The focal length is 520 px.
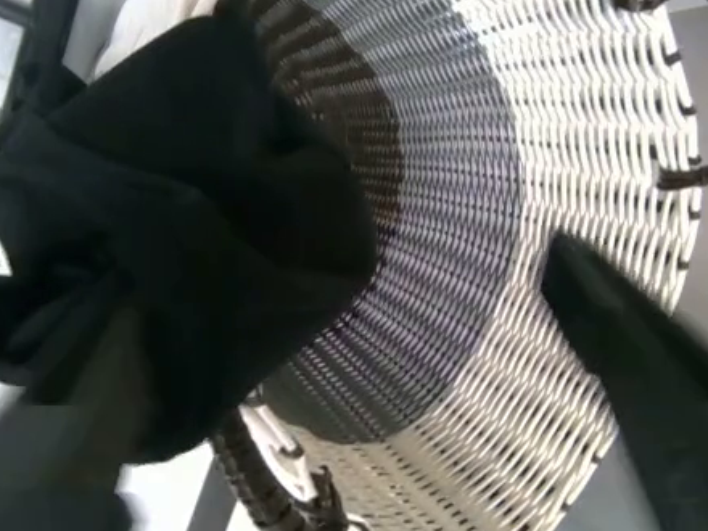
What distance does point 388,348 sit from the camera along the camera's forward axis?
1.880 feet

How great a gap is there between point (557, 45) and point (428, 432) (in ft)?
1.11

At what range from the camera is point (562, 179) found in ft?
1.41

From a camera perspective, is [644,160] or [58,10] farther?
[58,10]

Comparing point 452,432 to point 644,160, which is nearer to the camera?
point 644,160

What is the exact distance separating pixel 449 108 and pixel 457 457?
1.031 ft

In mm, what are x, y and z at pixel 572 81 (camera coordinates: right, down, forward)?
(151, -129, 369)

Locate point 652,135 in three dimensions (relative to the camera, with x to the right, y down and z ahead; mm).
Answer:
(197, -86, 353)

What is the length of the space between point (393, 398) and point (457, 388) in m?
0.07

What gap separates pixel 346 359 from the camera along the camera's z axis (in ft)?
1.93

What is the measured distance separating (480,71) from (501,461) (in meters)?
0.33

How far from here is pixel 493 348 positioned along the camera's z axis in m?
0.49

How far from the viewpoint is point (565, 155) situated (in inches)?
16.34

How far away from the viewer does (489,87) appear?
1.410 ft

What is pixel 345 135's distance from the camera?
59.0cm

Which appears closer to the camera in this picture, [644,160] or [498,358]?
[644,160]

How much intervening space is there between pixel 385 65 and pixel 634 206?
25.1 centimetres

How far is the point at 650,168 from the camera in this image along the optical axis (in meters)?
0.37

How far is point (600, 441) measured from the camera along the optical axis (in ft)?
1.33

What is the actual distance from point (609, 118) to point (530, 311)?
6.93 inches

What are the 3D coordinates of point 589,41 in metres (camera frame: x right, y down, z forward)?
(0.149, -0.143, 0.335)
